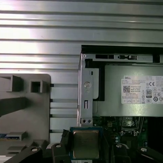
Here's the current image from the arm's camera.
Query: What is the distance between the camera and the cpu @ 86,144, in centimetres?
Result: 14.8 cm
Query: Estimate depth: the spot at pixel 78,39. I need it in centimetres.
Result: 36.7 cm
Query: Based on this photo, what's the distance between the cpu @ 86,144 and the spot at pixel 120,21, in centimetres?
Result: 34.6 cm
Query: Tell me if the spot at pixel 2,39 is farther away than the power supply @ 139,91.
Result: Yes
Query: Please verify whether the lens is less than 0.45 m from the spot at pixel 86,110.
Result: Yes
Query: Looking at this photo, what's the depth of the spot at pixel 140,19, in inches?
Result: 15.0 in
